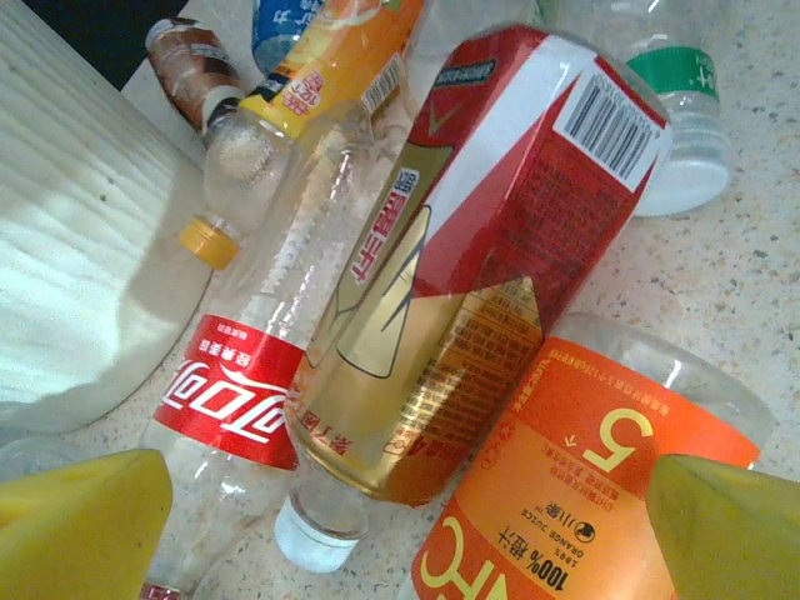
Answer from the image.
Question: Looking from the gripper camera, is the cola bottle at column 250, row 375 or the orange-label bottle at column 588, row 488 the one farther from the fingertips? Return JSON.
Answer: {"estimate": "cola bottle"}

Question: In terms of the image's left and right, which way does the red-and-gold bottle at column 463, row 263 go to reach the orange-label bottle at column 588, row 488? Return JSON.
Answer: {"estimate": "right"}

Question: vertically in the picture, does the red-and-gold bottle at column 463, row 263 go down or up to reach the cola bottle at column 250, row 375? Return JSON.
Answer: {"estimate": "down"}

